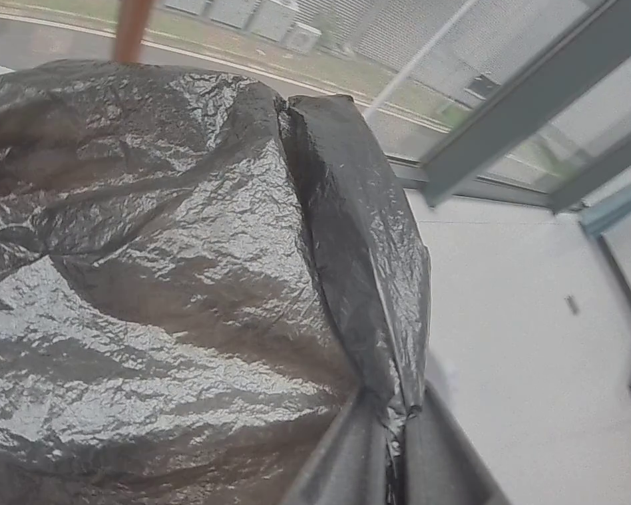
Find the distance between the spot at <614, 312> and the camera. about 1.972 m
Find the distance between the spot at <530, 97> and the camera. about 0.846 m
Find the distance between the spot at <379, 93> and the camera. about 0.830 m
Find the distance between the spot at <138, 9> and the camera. about 0.216 m
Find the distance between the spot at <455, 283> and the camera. about 1.099 m
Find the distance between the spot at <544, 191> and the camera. about 1.976 m
